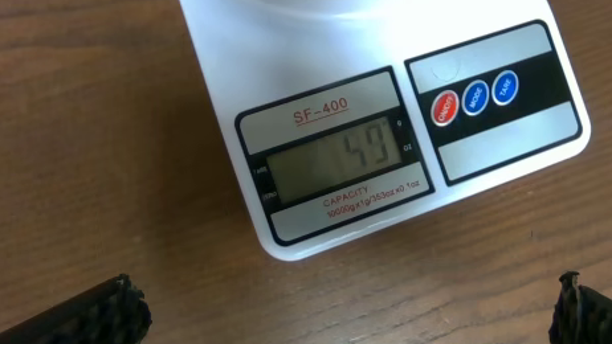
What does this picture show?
A white digital scale sits on a brown wooden surface, with the dark tips of a gripper at the lower corners.
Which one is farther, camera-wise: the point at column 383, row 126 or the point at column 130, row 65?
the point at column 130, row 65
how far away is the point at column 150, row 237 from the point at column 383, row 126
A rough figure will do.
approx. 4in
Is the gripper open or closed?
It is open.
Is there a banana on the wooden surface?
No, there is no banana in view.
